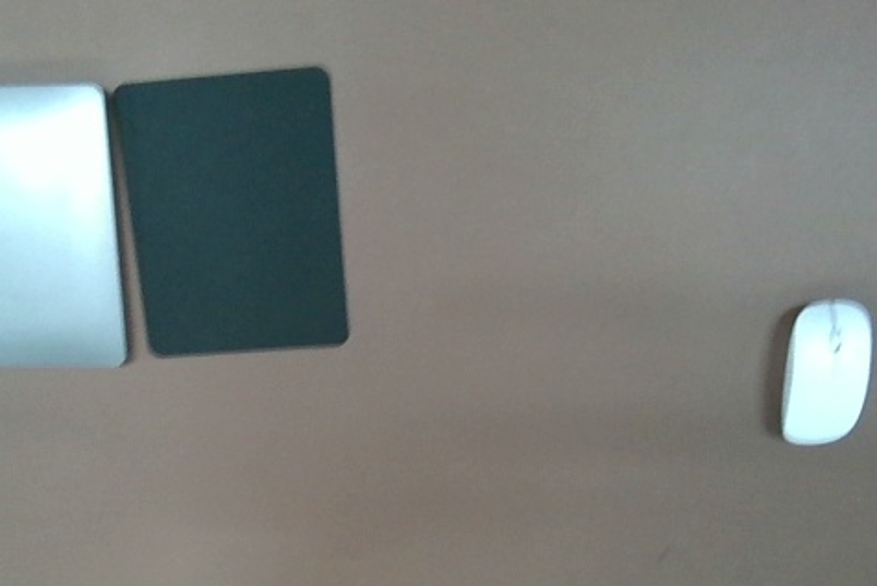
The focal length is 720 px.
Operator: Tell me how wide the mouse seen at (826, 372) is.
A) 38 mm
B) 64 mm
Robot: B
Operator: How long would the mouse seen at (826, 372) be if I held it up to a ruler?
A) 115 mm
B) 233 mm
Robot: A
